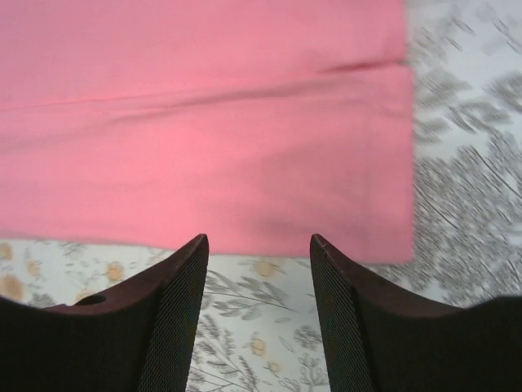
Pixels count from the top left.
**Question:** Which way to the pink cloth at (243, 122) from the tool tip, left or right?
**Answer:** Left, that's it.

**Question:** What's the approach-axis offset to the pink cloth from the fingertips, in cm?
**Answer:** 8.6 cm from the fingertips.

